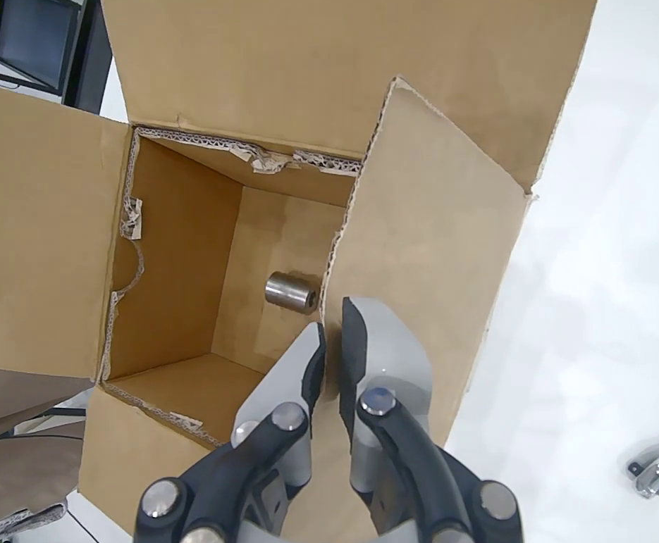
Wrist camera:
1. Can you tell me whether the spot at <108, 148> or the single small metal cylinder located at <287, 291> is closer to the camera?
spot at <108, 148>
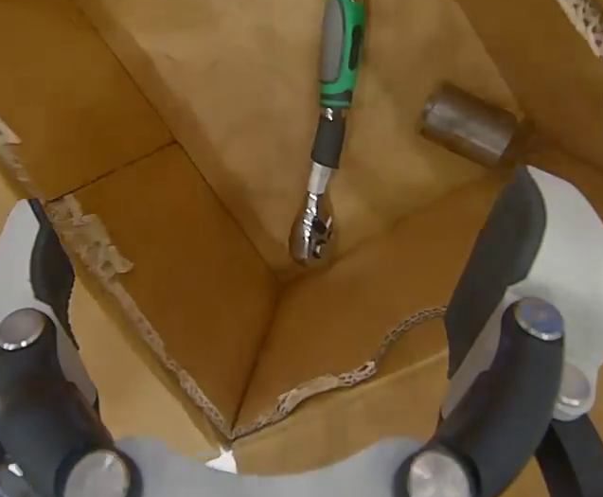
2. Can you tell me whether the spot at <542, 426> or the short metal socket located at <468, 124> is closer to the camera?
spot at <542, 426>
